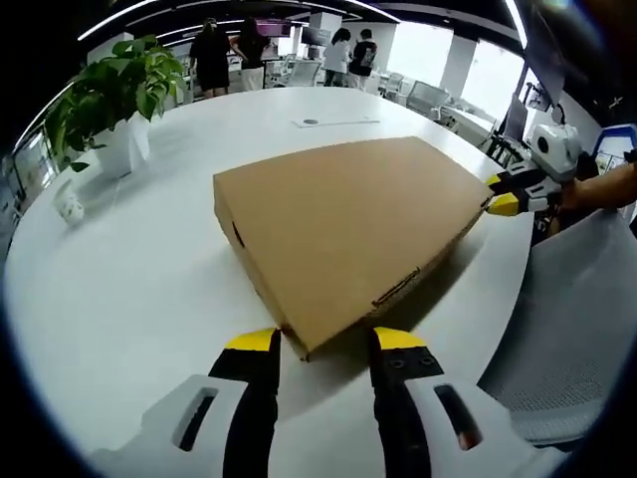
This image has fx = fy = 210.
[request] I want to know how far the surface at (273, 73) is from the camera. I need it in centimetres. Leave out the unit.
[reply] 360.2
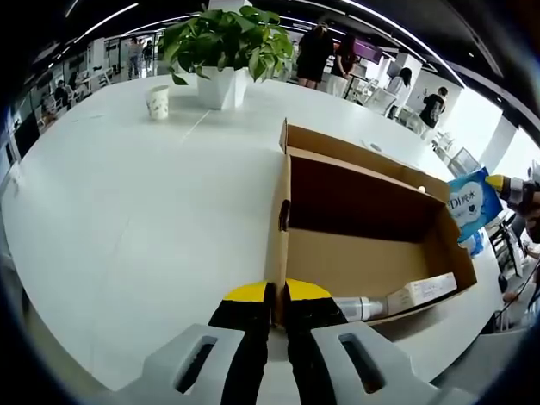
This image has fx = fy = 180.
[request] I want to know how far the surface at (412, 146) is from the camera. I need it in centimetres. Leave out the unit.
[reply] 63.4
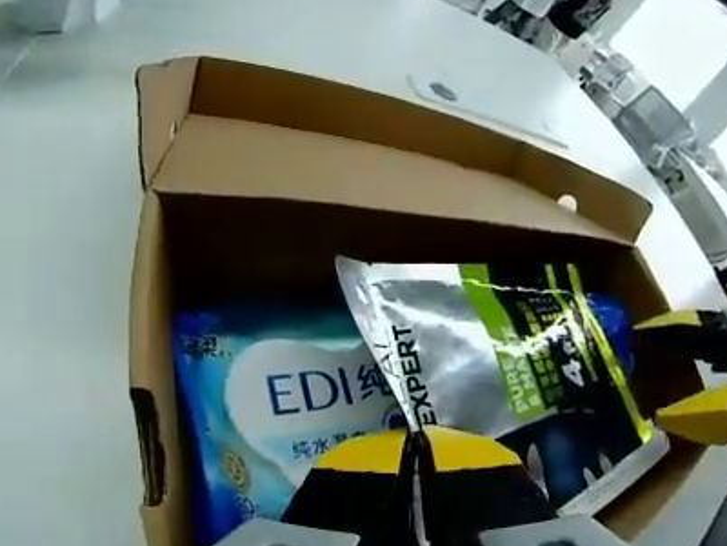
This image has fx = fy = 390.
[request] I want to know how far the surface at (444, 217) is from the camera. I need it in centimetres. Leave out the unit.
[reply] 15.6
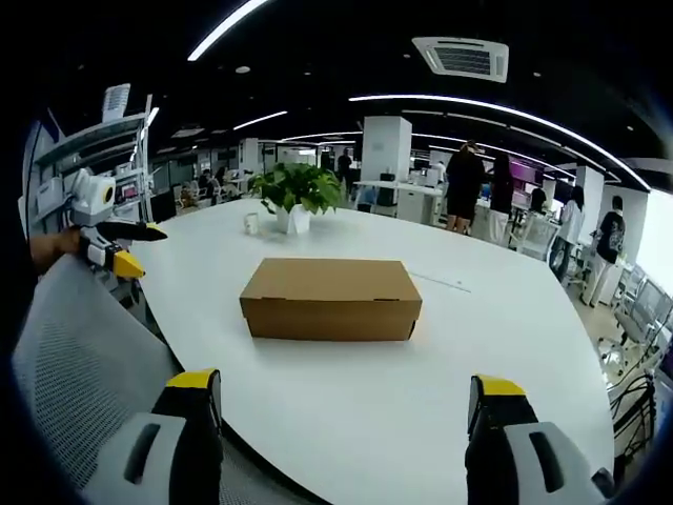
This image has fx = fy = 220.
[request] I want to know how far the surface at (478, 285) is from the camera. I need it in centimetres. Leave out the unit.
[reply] 57.4
